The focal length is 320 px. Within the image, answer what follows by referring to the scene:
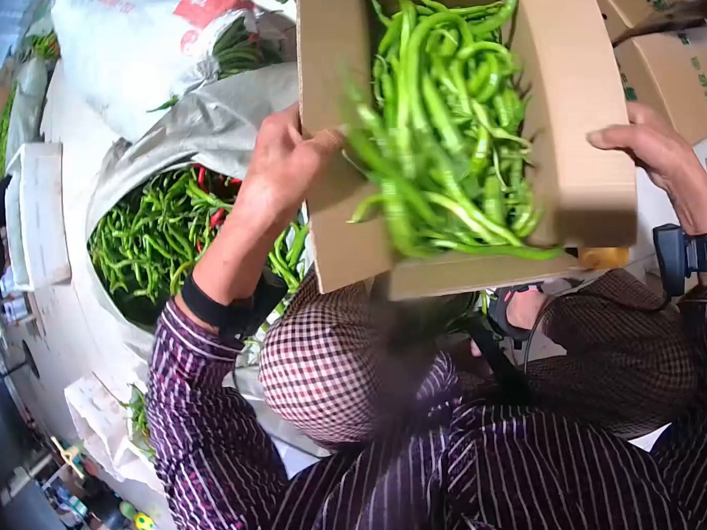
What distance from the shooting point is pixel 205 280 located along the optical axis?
0.233 m

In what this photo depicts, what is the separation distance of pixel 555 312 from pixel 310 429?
0.389 metres

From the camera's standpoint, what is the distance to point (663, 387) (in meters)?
0.167

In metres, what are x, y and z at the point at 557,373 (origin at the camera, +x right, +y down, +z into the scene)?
(0.262, 0.148, 0.335)

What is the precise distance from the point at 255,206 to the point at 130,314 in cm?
63.8

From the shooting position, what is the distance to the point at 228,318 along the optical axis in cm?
25.2

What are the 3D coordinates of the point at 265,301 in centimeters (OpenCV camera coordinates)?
(-8.8, 3.6, 30.4)

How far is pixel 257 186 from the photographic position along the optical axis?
0.225m

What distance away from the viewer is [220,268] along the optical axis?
0.231m

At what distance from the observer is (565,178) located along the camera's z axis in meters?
0.266

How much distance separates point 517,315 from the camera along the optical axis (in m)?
0.525

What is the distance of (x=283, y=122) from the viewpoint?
0.232 metres

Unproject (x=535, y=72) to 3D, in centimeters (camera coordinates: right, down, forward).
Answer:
(19.3, -21.6, 26.0)

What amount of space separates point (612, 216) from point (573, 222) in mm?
44

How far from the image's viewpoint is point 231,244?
229 millimetres
